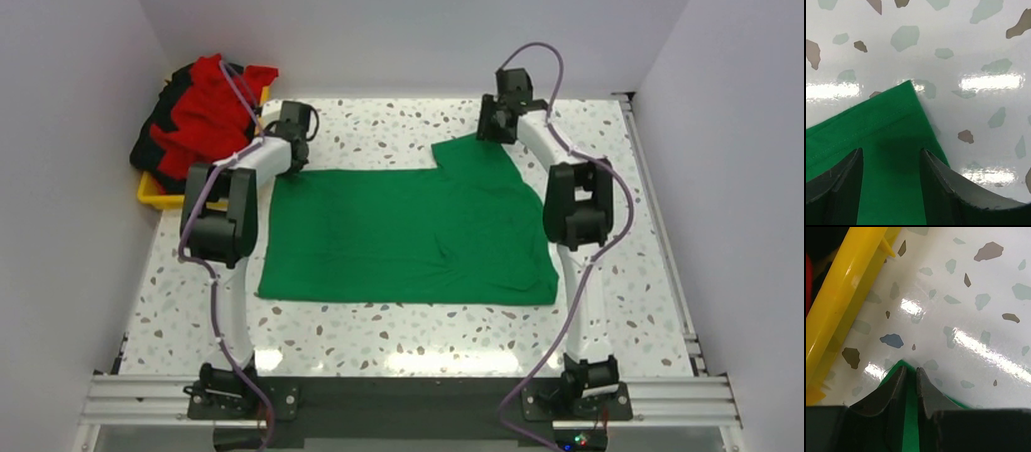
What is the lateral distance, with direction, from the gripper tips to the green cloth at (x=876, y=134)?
Left by 1.0cm.
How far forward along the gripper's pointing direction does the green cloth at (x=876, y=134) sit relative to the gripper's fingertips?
1.8cm.
